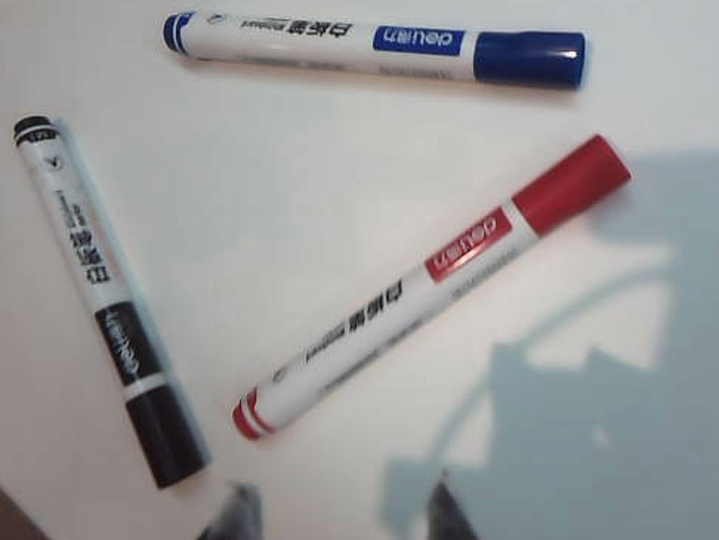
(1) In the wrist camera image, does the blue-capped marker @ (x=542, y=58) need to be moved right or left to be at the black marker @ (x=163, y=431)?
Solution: left
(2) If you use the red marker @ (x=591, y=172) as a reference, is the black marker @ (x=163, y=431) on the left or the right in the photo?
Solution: left
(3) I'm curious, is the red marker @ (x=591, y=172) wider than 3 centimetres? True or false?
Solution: false
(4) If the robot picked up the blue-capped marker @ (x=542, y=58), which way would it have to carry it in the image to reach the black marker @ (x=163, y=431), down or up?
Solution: down
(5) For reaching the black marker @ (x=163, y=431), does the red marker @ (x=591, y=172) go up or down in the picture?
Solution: down
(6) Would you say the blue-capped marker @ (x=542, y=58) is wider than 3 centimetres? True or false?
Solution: false
